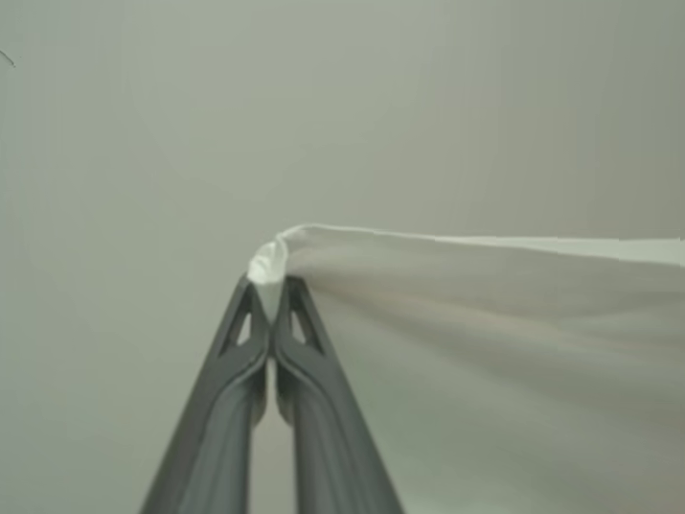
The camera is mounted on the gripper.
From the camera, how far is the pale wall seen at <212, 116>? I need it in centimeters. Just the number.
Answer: 35
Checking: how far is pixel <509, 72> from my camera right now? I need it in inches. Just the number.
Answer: 16
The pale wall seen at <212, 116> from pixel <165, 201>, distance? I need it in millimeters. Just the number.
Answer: 75
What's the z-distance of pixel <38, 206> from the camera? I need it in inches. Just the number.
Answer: 13
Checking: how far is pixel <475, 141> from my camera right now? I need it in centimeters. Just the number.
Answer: 41
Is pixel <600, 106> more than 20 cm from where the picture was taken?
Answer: yes
